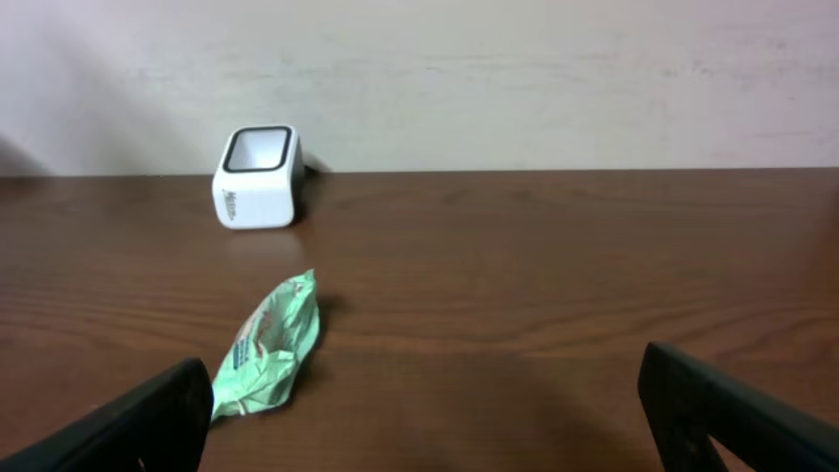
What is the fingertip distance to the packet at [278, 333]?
Around 0.219 metres to the packet at [278, 333].

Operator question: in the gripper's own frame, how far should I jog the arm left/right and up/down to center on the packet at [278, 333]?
You'd move 0.095 metres left and 0.111 metres down.

